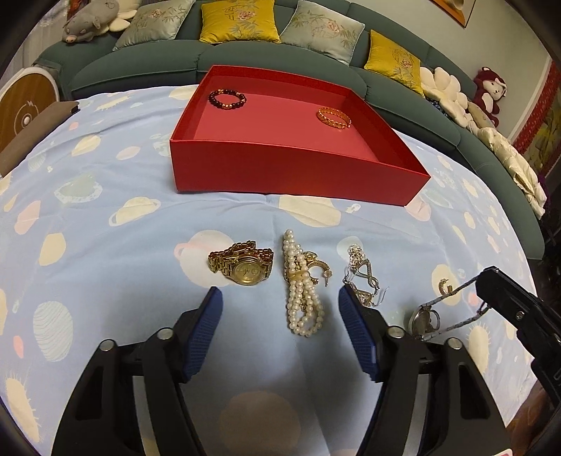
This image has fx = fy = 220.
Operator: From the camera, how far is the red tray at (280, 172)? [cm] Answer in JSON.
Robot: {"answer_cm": 16.0}
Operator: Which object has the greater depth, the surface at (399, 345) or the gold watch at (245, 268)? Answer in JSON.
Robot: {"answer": "gold watch at (245, 268)"}
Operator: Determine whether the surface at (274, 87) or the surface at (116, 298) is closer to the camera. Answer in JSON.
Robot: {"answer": "surface at (116, 298)"}
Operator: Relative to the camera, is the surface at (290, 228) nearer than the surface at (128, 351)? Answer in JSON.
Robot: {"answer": false}
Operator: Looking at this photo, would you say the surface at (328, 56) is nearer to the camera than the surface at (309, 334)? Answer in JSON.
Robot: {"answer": false}
